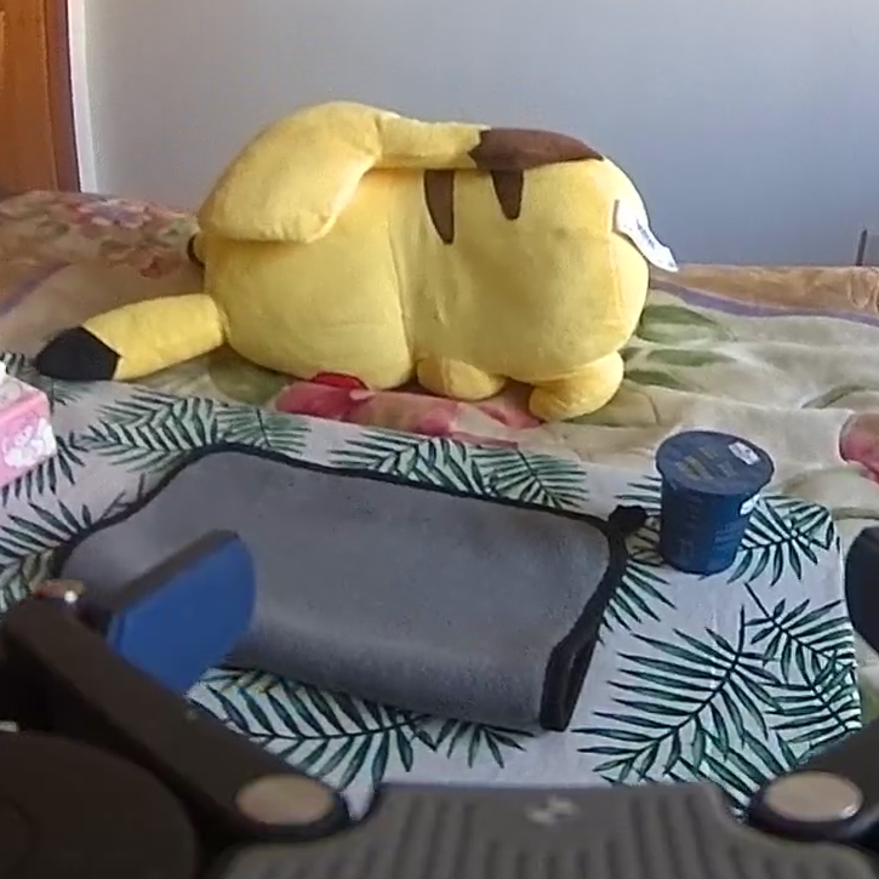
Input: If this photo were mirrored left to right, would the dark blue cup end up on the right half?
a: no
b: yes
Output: a
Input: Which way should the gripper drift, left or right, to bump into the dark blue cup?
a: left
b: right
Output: b
